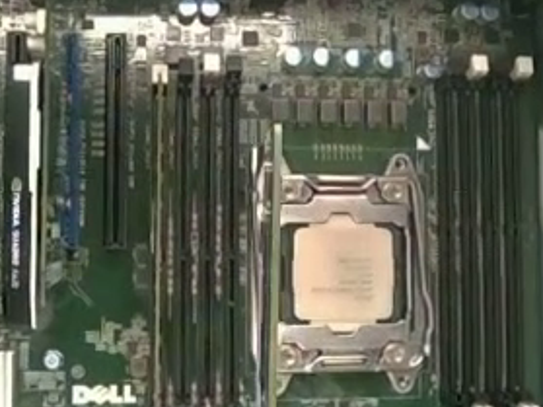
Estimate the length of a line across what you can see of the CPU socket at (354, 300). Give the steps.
Real span ≈ 8.2 cm
Edge pixels: (354, 176), (354, 370)
Span in pixels = 370 − 176 = 194 px
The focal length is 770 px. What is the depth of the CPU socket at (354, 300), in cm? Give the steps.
Depth = focal length × real span ÷ span in pixels = 770 × 8.2 ÷ 194 = 32.5 cm
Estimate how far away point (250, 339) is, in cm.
32.4
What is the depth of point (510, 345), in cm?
33.3
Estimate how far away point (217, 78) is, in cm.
32.5
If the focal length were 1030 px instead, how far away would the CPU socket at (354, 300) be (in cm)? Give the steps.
Depth = focal length × real span ÷ span in pixels = 1030 × 8.2 ÷ 194 = 43.5 cm
